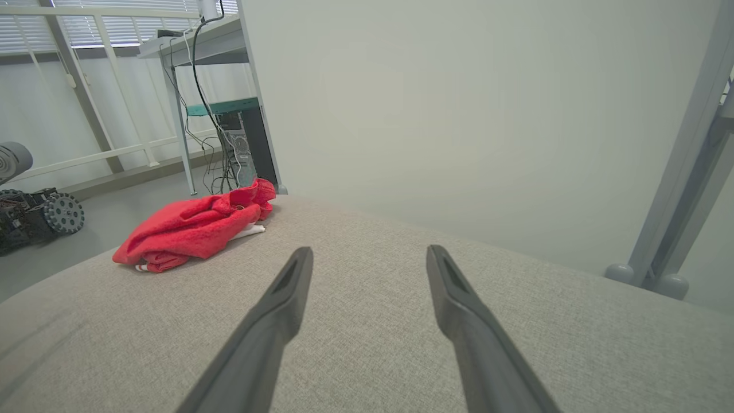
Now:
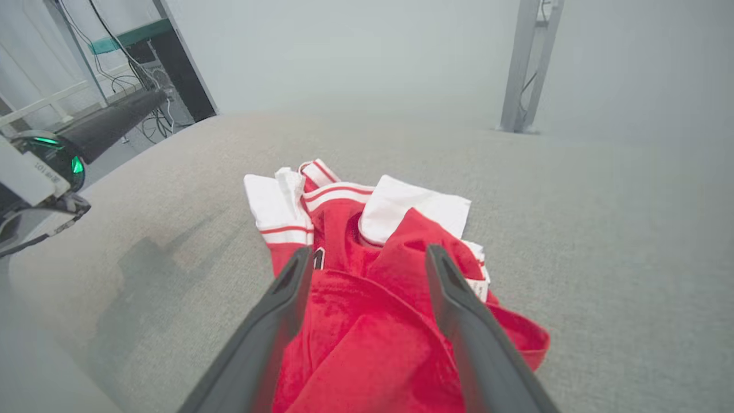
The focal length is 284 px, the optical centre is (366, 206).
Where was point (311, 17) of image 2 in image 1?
[397, 111]
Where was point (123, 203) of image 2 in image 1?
[95, 319]
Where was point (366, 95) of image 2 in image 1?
[445, 200]
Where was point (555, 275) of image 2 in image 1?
out of view
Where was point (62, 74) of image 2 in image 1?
[162, 127]
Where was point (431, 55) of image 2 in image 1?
[542, 170]
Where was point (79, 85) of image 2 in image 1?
[172, 138]
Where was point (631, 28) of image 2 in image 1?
out of view
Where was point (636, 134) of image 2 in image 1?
out of view
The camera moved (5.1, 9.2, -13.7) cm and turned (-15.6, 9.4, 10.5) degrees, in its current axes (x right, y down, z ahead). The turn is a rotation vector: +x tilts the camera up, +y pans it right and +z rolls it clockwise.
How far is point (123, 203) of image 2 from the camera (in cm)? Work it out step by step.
Match in image 1: (95, 319)
Lens distortion: too large to triangulate
Depth by eye ≈ 37.7 cm
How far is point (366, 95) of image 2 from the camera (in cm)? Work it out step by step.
Match in image 1: (445, 200)
Lens distortion: small
Corrected for the turn = (445, 200) rotated by (15.6, -9.4, -10.5) degrees = (390, 111)
Disparity in x = 390 - 366 = 24 px
Pixels from centre = 390 - 366 = 24 px
Depth = (focal length × move right - pixels from centre × move ahead) / disparity = (284 × 5.1 - 24 × (-13.7)) / 24 = (1448.4 - (-328.8)) / 24 = 1777.2 / 24 = 74.0 cm
